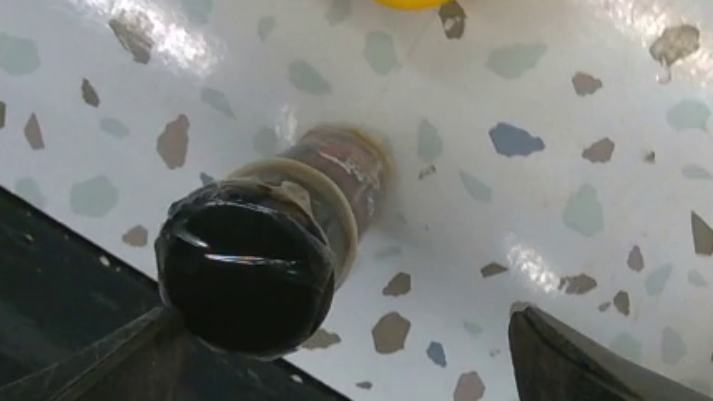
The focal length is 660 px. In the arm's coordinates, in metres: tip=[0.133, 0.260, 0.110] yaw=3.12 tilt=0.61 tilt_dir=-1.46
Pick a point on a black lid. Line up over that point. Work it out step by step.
Black lid: at (243, 258)
Spot straight below the gripper: (372, 221)
Gap right in the image: about -0.018 m
Gap up in the image: about 0.020 m, ignoring height (the point only appears below the landing spot because of the viewpoint)
Image right, in the arm's axes = (cos(yaw), sin(yaw)) = (cos(3.12), sin(3.12)) = (-1.000, 0.022)
Image up, in the arm's axes = (-sin(yaw), cos(yaw)) = (-0.022, -1.000)
Move = gap right * image right + gap up * image up = -0.018 * (-1.000, 0.022) + 0.020 * (-0.022, -1.000) = (0.018, -0.020) m
Goal = tip + move = (0.133, 0.260) + (0.018, -0.020) = (0.151, 0.240) m
Length of the move = sqrt(0.018^2 + (-0.020)^2) = 0.027 m
Lined up before moving (within 0.02 m)? 0.027 >= 0.02, so no
